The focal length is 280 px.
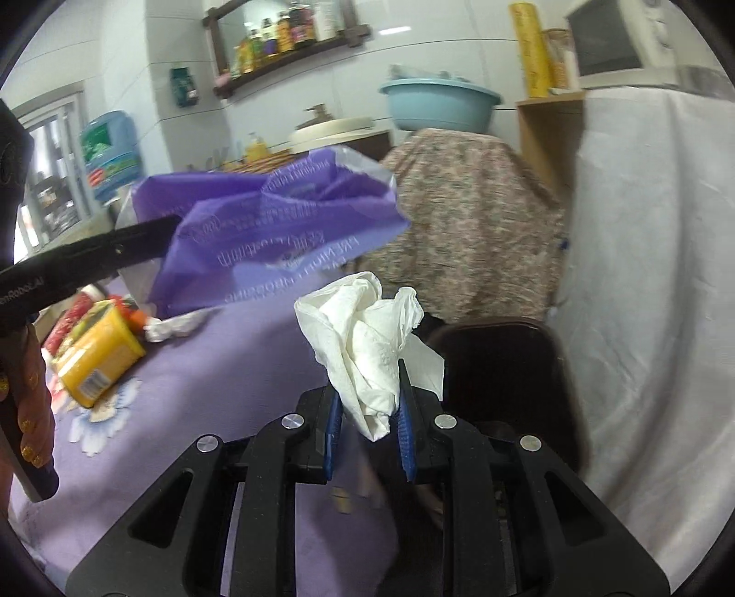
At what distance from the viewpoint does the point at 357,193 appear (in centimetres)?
13.8

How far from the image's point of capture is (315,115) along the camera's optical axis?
0.912 meters

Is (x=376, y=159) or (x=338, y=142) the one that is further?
(x=376, y=159)

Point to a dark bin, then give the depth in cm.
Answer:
(501, 368), 45.2 cm

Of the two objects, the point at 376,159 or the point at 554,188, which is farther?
the point at 554,188

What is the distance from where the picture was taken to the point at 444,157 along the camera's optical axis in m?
0.574

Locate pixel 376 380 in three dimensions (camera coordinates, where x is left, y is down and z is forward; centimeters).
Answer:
(-0.3, 2.8, 9.3)

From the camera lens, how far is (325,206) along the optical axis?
0.423 feet

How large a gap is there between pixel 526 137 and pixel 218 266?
112.0 centimetres

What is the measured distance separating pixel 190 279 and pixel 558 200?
33.72 inches

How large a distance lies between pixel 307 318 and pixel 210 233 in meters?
0.058

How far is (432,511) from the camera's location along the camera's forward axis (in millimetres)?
227

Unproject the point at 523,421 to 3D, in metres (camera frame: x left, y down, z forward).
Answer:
(-0.311, 0.247, 0.460)

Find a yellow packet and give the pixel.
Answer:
(99, 349)

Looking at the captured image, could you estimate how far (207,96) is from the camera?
92.0cm

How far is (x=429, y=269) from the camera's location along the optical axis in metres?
0.746

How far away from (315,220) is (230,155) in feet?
4.470

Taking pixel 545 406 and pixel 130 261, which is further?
pixel 545 406

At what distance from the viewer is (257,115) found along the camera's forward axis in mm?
1033
